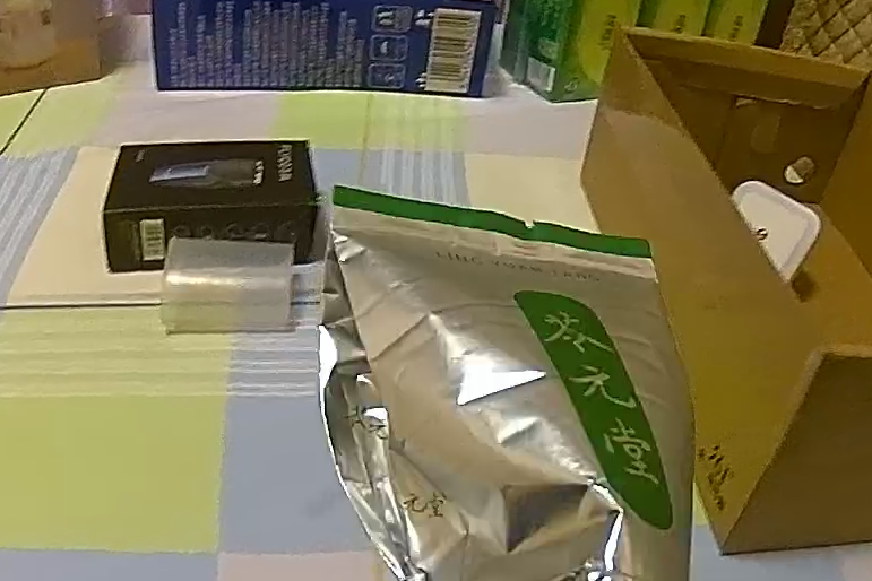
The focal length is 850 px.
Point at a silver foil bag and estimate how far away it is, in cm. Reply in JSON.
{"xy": [509, 427], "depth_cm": 13.7}
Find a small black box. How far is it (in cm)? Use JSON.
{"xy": [214, 188], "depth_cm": 45.6}
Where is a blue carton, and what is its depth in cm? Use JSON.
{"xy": [214, 35], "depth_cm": 58.9}
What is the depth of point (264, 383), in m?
0.421
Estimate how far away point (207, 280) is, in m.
0.428
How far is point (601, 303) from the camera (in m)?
0.167
